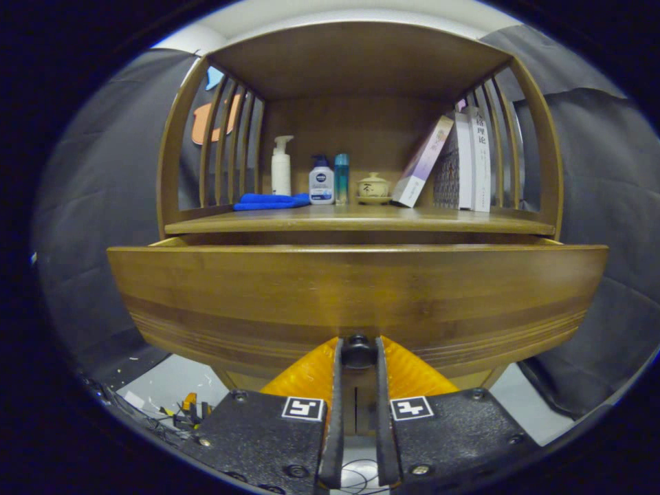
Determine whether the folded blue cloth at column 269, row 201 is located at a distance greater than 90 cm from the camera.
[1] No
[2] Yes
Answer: [1]
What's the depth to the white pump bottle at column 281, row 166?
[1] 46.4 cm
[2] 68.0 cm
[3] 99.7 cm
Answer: [1]
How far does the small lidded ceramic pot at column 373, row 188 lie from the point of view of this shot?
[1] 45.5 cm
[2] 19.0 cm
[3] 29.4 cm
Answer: [1]
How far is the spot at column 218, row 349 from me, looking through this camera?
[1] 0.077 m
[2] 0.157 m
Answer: [2]
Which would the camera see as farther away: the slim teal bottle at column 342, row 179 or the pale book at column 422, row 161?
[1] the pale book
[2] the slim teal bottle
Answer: [2]
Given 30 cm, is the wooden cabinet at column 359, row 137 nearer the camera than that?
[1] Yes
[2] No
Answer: [2]
